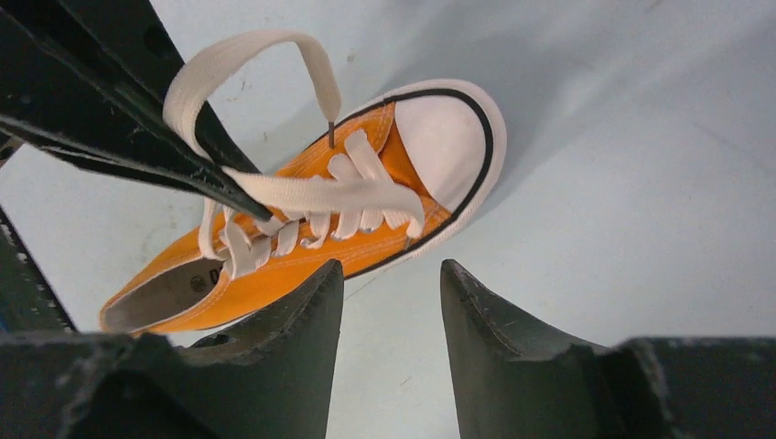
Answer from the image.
Is the shoe still farther away than 0.11 m along the line the tool tip is pointing? Answer yes or no. Answer: no
How far away is the white toe cap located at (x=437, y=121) from the hand's fingertips? Answer: 0.082 m
How much lateral travel brings the tool tip in line with the shoe? Answer: right 0.016 m
